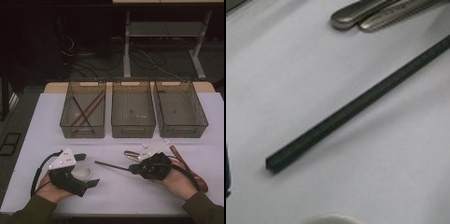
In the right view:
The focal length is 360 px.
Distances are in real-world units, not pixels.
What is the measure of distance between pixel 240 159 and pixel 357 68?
0.081 m

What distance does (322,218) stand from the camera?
5.11 inches

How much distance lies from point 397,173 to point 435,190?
1.8 cm

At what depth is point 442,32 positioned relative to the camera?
0.750 ft

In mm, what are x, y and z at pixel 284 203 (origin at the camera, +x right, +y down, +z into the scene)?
(-21, 37, 151)

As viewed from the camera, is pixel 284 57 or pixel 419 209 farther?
pixel 284 57

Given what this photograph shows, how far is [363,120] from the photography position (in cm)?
18.0

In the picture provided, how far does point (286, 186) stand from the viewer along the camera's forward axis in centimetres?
15.6

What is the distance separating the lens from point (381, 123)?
17.9 cm

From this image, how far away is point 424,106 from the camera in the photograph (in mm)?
187

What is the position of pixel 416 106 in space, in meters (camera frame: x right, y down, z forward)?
(0.041, -0.003, 0.186)

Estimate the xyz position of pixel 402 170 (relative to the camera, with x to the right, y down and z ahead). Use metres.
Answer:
(0.030, 0.026, 0.162)

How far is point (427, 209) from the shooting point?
15.0cm

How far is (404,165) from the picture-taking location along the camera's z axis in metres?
0.164

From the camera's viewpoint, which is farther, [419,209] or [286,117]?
[286,117]

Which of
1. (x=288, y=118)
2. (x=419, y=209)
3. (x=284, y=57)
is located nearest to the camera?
(x=419, y=209)

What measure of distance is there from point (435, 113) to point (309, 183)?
0.244 feet

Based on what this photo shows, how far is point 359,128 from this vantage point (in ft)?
0.579

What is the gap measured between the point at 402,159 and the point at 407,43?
8.5cm

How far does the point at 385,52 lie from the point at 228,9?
0.102m

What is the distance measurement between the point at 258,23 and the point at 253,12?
0.042 ft

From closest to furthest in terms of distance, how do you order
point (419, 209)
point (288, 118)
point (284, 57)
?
point (419, 209) < point (288, 118) < point (284, 57)
